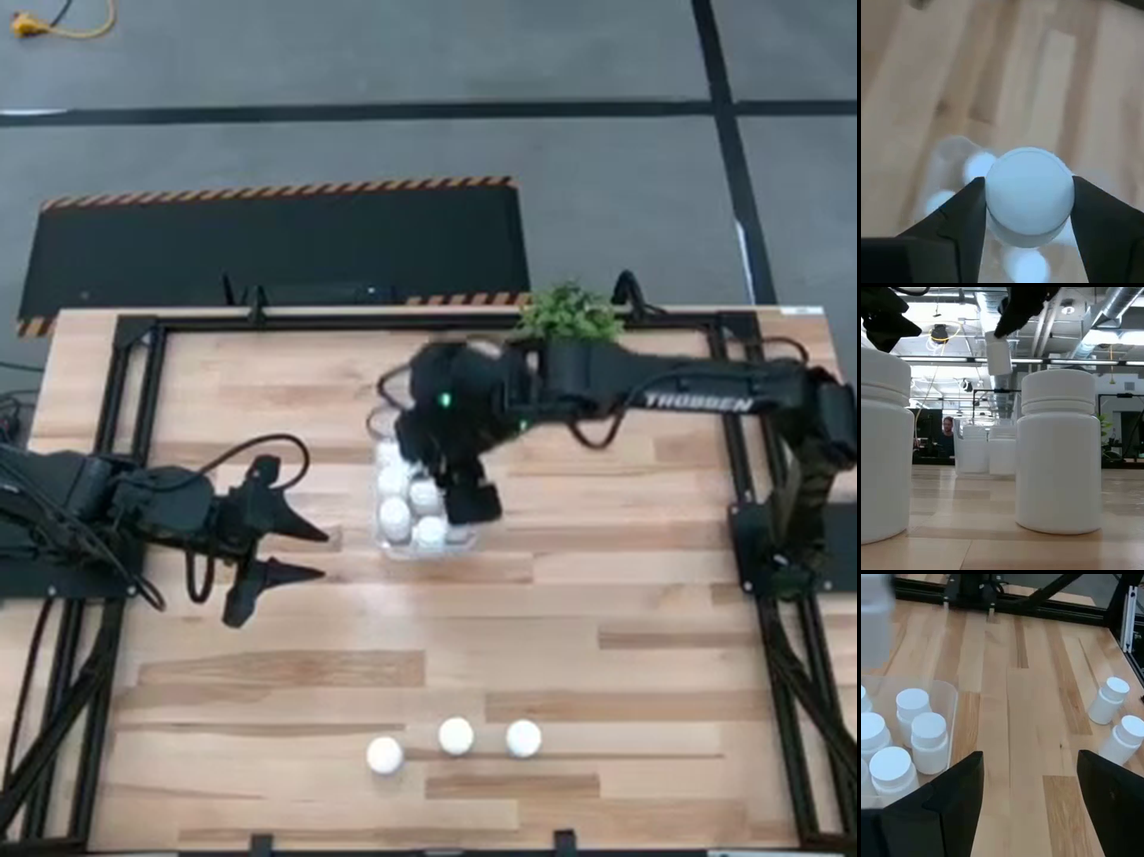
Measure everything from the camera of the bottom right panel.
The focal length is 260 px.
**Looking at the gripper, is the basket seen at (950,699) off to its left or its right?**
Left.

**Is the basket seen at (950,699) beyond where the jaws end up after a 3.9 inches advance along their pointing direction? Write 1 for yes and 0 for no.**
1

